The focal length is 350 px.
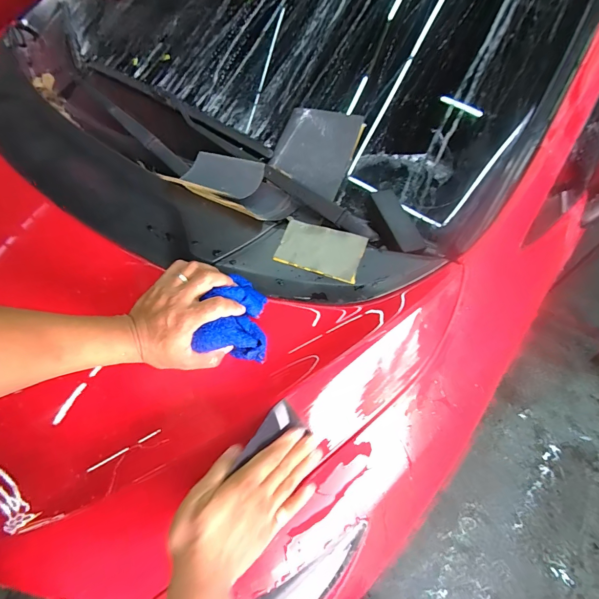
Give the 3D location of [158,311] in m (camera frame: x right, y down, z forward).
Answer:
(-0.171, 0.014, 0.429)

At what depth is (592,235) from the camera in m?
1.359

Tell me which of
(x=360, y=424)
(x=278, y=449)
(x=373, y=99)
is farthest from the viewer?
(x=373, y=99)

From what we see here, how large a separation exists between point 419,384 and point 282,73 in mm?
610

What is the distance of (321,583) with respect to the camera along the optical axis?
47.0cm

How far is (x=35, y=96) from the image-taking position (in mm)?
834

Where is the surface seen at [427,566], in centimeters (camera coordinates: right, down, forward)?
(38.5, 80.0, 106.3)

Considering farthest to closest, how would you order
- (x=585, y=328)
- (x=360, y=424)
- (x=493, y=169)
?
1. (x=585, y=328)
2. (x=493, y=169)
3. (x=360, y=424)

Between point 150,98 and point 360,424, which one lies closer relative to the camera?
point 360,424

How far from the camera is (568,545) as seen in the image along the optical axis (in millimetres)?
1151

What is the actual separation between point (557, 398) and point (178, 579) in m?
1.655

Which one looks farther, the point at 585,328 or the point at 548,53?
the point at 585,328

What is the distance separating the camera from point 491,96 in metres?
0.565

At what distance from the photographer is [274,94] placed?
66.3cm

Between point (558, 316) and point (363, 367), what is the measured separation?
1576 millimetres

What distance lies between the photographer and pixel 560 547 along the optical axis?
3.774 feet

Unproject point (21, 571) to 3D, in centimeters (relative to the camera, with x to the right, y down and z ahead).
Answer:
(-35.2, 34.4, 44.8)

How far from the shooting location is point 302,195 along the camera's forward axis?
1.888ft

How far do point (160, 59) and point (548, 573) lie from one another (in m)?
1.794

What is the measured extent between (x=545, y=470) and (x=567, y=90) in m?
1.299

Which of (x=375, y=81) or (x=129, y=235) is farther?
(x=375, y=81)

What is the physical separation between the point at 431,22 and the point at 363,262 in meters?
0.481

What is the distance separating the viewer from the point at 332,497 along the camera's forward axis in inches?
17.23
